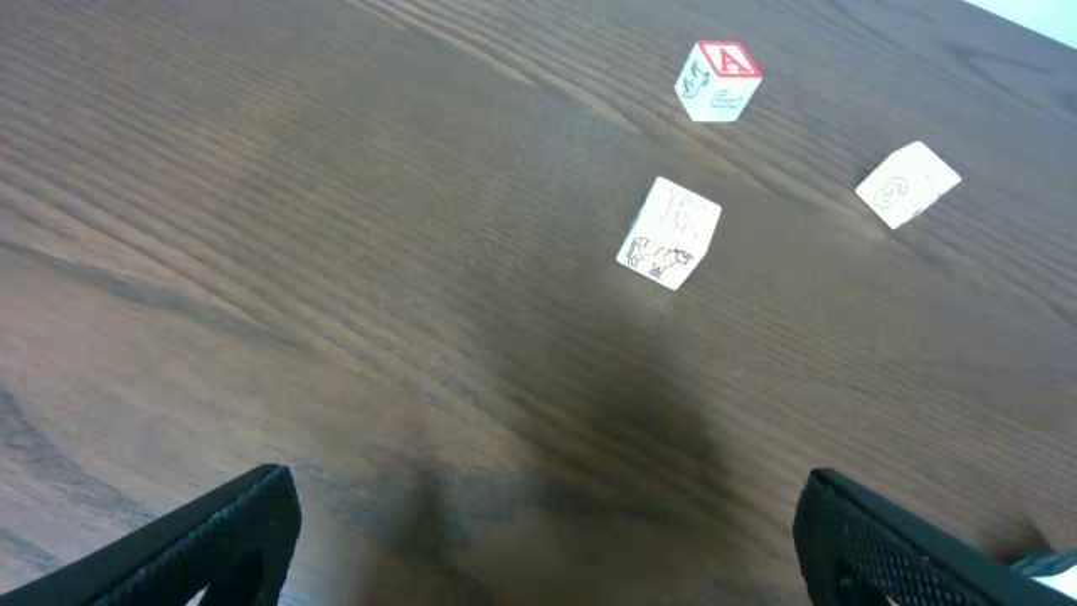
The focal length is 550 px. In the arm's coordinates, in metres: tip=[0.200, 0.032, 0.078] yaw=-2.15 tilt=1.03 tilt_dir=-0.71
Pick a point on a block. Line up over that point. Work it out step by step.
Block: at (719, 78)
Where the gripper would land: (474, 560)
Offset right in the picture ≈ 0.104 m
Offset up in the picture ≈ 0.226 m
Picture right, in the arm's axes = (cos(yaw), sin(yaw)) = (cos(-2.15), sin(-2.15)) = (-0.547, -0.837)
Picture up, in the arm's axes = (-sin(yaw), cos(yaw)) = (0.837, -0.547)
Move = offset right · picture right + offset up · picture up = 0.104 · (-0.547, -0.837) + 0.226 · (0.837, -0.547) = (0.132, -0.211) m
New position = tip + move = (0.200, 0.032) + (0.132, -0.211) = (0.332, -0.179) m
Distance to move = √(0.132² + (-0.211)²) = 0.249 m
Lined up before the move (within 0.02 m)? 0.249 ≥ 0.02, so no
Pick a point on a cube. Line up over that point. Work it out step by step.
Cube: at (914, 177)
Where the gripper would land: (474, 560)
Offset right in the picture ≈ 0.209 m
Offset up in the picture ≈ 0.183 m
Picture right, in the arm's axes = (cos(yaw), sin(yaw)) = (cos(-2.15), sin(-2.15)) = (-0.547, -0.837)
Picture up, in the arm's axes = (-sin(yaw), cos(yaw)) = (0.837, -0.547)
Move = offset right · picture right + offset up · picture up = 0.209 · (-0.547, -0.837) + 0.183 · (0.837, -0.547) = (0.039, -0.275) m
New position = tip + move = (0.200, 0.032) + (0.039, -0.275) = (0.239, -0.243) m
Distance to move = √(0.039² + (-0.275)²) = 0.278 m
Lined up before the move (within 0.02 m)? 0.278 ≥ 0.02, so no
